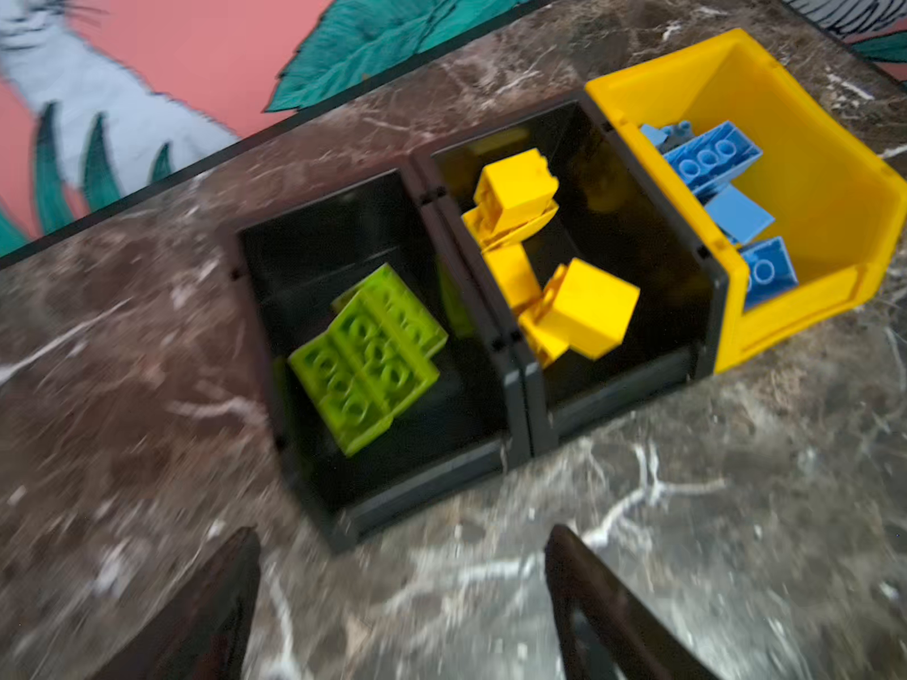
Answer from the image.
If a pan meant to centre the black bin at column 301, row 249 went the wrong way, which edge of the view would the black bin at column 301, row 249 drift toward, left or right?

Left.

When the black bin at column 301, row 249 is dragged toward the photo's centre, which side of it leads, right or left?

Right.

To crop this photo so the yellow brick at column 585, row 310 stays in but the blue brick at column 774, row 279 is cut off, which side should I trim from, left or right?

Right.

